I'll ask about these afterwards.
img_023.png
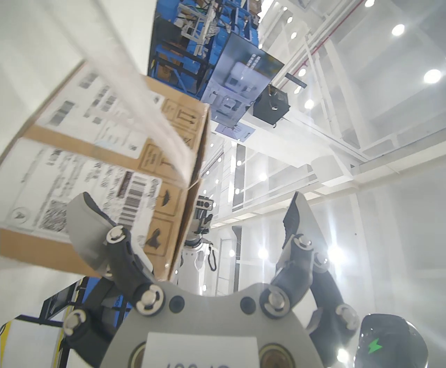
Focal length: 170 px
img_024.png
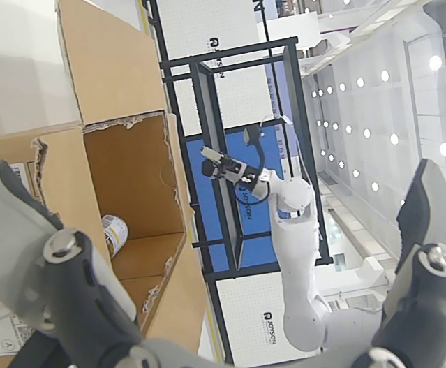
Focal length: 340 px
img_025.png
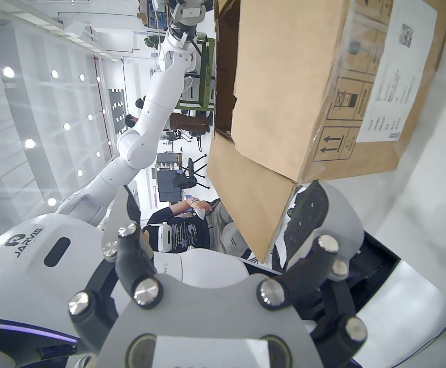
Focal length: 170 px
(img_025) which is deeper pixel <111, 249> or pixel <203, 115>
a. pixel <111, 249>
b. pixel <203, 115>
b
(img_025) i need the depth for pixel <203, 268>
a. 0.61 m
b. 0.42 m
b
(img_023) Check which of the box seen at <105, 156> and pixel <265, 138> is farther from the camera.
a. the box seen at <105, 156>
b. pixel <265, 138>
b
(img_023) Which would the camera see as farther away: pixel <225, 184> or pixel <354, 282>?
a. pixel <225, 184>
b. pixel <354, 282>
a
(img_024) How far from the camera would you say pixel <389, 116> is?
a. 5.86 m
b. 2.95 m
a
